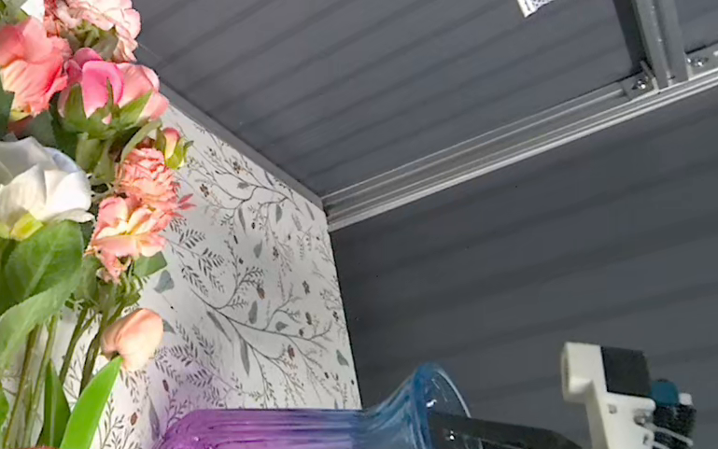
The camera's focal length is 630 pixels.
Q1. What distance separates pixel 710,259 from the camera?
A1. about 84.4 centimeters

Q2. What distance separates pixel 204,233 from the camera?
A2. about 65.7 centimeters

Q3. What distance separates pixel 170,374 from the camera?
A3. about 54.2 centimeters

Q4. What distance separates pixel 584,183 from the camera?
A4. about 91.7 centimeters

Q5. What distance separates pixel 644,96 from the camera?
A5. about 89.2 centimeters

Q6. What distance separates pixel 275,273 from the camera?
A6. about 77.9 centimeters

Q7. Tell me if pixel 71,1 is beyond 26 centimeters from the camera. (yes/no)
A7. yes

